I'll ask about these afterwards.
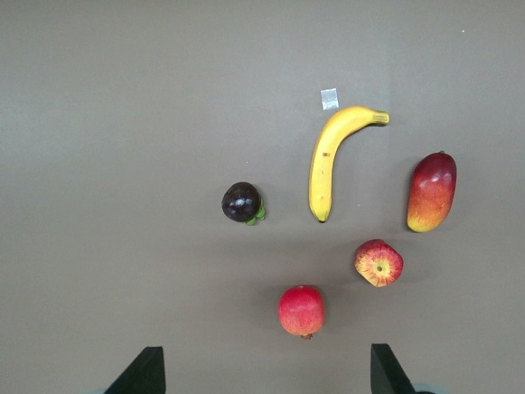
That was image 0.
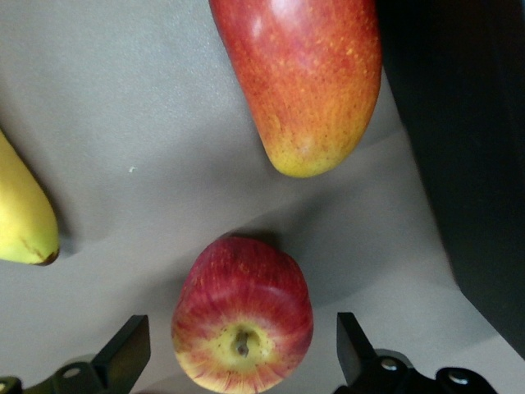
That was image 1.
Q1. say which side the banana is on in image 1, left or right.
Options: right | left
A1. left

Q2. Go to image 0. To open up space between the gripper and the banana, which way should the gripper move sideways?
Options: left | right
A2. left

